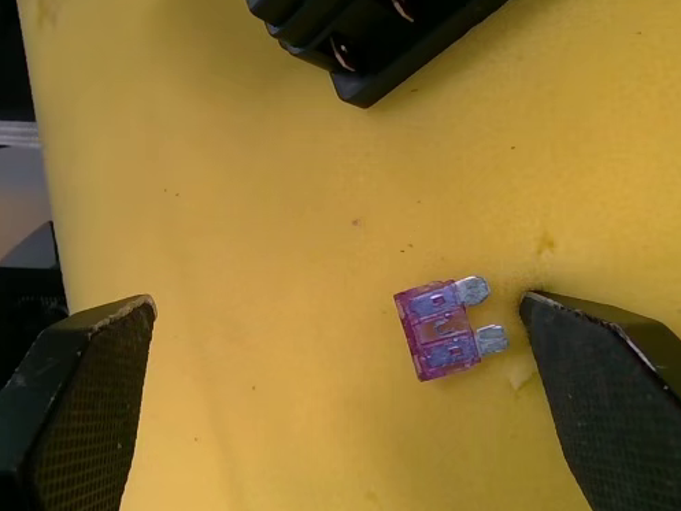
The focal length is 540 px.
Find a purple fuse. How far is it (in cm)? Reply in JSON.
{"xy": [444, 341], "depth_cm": 10.2}
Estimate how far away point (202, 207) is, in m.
0.162
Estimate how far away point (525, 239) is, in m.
0.098
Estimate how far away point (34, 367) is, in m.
0.068
